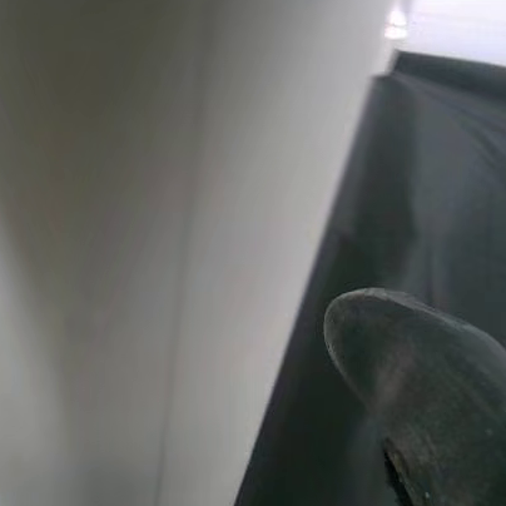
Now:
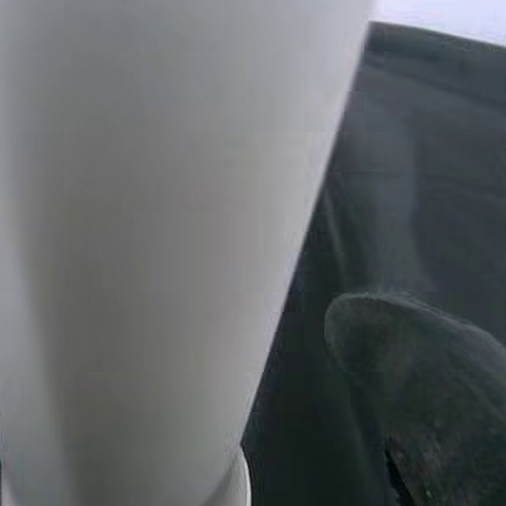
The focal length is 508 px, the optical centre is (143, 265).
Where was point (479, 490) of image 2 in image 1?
on the gripper
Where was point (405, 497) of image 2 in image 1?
on the gripper
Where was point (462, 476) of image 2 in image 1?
on the gripper
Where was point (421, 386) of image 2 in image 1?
on the gripper
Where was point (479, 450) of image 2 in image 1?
on the gripper
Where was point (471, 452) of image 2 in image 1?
on the gripper
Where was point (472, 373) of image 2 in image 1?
on the gripper
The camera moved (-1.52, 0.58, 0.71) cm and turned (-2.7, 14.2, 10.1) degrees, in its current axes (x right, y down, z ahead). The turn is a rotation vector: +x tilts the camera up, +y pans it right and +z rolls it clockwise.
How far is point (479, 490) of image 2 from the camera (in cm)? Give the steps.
In image 1: it moves with the camera, so can't triangulate
Depth ≈ 6.0 cm
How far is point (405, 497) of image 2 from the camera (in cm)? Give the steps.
In image 1: it moves with the camera, so can't triangulate
Depth ≈ 7.2 cm
